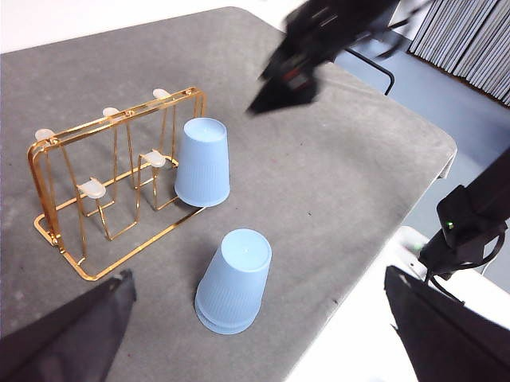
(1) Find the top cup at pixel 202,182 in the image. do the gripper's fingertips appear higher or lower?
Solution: lower
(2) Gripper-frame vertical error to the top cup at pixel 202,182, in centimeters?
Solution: down: 10 centimeters
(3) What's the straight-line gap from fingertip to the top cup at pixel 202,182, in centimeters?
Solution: 40 centimeters
